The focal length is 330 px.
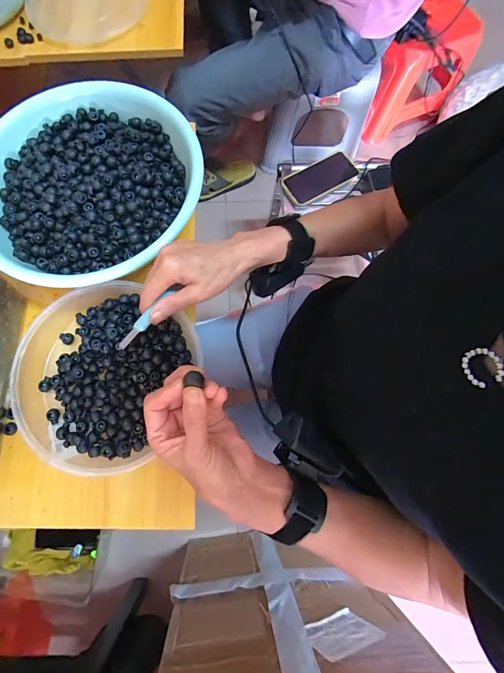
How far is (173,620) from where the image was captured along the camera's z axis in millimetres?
535

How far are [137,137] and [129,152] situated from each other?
3.0 cm

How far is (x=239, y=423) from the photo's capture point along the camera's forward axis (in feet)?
1.677

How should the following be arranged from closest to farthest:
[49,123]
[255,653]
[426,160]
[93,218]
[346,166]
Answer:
[426,160], [93,218], [49,123], [255,653], [346,166]

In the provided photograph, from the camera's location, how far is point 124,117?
0.432 m

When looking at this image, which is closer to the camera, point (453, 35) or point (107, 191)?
point (107, 191)

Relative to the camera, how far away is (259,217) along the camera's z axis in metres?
1.042

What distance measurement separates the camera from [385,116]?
1083mm

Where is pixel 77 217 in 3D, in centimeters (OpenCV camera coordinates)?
(-23.1, -15.8, 38.1)

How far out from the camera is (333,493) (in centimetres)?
32.7

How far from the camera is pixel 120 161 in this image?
1.320 ft

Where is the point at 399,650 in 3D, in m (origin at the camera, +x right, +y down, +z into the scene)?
(0.170, 0.378, 0.470)

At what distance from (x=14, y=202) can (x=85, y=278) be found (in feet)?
0.585

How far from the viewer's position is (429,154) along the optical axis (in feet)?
0.996

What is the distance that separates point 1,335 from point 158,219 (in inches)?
9.75

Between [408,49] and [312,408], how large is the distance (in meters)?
1.090

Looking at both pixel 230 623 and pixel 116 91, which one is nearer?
pixel 116 91

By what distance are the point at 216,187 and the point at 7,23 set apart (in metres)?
0.626

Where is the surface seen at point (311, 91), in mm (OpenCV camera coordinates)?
(136, -615, 785)

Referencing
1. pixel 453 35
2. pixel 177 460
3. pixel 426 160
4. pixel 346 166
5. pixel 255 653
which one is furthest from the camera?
pixel 453 35

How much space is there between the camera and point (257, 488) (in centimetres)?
28.1

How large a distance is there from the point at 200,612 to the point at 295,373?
0.430 metres

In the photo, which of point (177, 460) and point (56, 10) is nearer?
point (177, 460)
